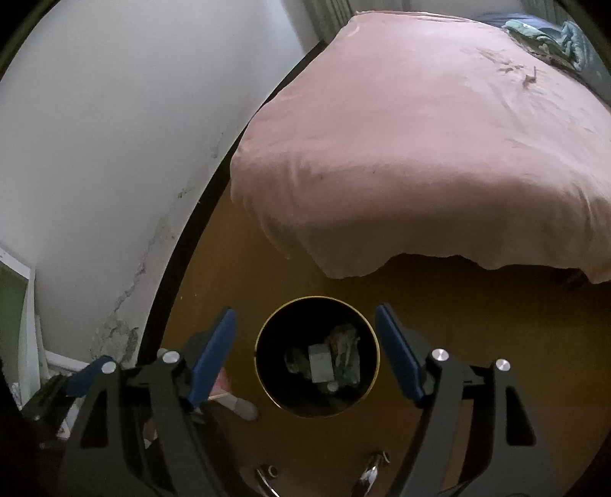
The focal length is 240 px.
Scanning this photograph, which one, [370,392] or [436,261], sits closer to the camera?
[370,392]

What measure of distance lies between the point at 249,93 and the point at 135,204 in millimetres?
913

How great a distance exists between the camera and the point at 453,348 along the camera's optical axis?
503 mm

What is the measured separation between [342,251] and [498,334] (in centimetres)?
53.7

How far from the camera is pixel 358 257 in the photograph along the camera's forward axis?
42.9 centimetres

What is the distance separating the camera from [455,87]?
1.242 ft

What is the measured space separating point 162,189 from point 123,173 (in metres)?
0.191

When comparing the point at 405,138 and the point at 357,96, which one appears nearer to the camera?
the point at 405,138

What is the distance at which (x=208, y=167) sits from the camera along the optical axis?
38.53 inches

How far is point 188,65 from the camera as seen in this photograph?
0.701 meters

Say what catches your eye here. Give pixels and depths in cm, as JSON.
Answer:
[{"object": "small white cap", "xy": [332, 386], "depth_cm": 50.1}]

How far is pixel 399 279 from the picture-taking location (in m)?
0.642

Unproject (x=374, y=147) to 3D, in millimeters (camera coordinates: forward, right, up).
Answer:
(336, 107, 161)

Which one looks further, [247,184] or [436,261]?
[436,261]

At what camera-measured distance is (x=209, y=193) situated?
1.003m

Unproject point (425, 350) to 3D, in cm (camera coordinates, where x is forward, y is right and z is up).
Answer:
(7.8, 4.7, -4.0)

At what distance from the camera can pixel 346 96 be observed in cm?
43.8

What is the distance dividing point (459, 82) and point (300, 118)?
0.437m
